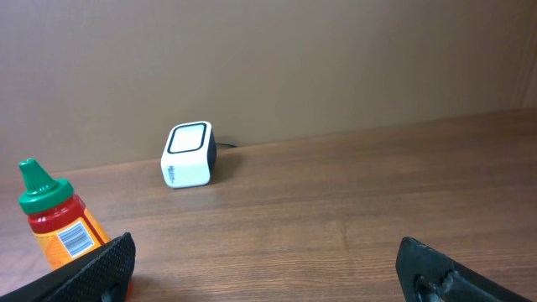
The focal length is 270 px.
The axial distance from the jaws to the bottle is 0.122 m.
The arm's lateral step to align the jaws with the bottle is 0.183 m to the left.
